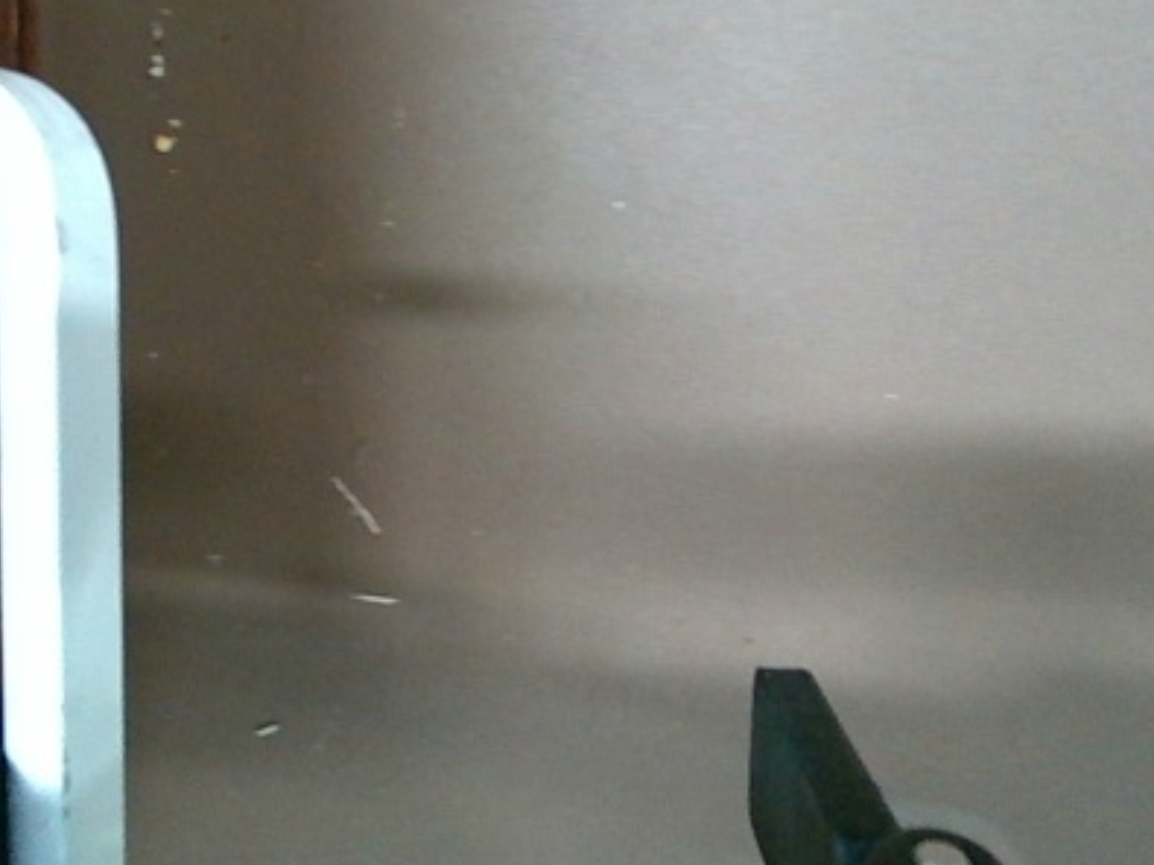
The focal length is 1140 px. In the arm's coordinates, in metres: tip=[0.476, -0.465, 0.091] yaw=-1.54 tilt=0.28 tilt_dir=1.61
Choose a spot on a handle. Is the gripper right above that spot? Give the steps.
Handle: at (62, 431)
Going straight down, the gripper lands at: (568, 498)
Gap right in the image ≈ -0.023 m
Gap up in the image ≈ 0.049 m
Image right, in the arm's axes = (cos(yaw), sin(yaw)) = (cos(-1.54), sin(-1.54)) = (0.031, -1.000)
Image up, in the arm's axes = (-sin(yaw), cos(yaw)) = (1.000, 0.031)
Move = gap right × image right + gap up × image up = -0.023 × (0.031, -1.000) + 0.049 × (1.000, 0.031) = (0.048, 0.025) m
New position = tip + move = (0.476, -0.465) + (0.048, 0.025) = (0.524, -0.440) m
Distance to move = √(0.048² + 0.025²) = 0.054 m
Lined up (within 0.02 m)? 0.054 ≥ 0.02, so no
